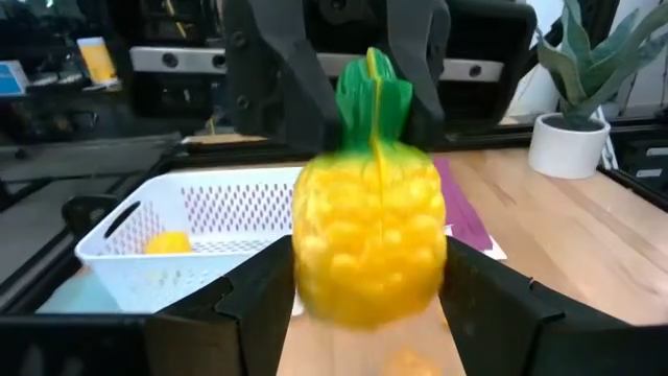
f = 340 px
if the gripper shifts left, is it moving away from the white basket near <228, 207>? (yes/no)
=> no
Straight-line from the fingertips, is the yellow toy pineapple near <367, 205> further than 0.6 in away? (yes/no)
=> yes
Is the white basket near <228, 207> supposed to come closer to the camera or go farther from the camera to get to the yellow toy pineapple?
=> closer
